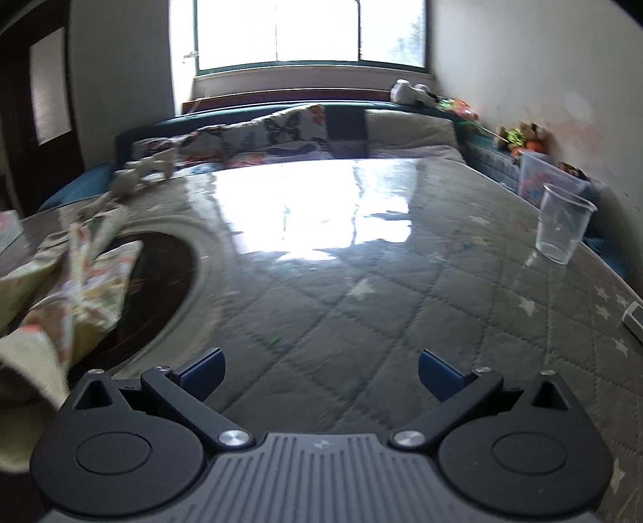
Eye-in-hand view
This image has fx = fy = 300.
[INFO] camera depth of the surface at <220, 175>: 47 centimeters
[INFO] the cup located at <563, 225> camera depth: 23 centimeters
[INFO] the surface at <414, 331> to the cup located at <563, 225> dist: 22 centimeters
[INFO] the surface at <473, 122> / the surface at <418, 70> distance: 97 centimeters
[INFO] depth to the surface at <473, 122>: 164 centimeters
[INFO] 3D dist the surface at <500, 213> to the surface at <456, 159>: 141 centimeters
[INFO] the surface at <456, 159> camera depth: 150 centimeters
